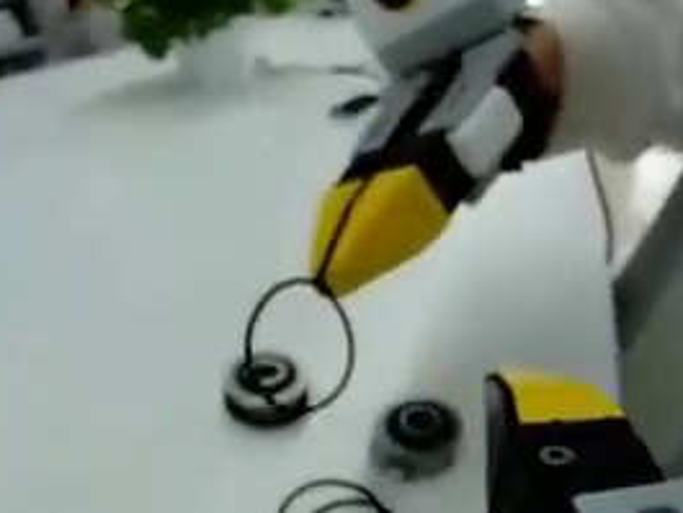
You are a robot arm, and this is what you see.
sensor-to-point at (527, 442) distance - 9.4 cm
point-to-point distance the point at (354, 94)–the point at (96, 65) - 69.8 cm
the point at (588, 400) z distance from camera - 10.4 cm
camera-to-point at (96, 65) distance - 114.2 cm
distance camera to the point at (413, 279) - 38.2 cm
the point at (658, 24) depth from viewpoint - 24.0 cm
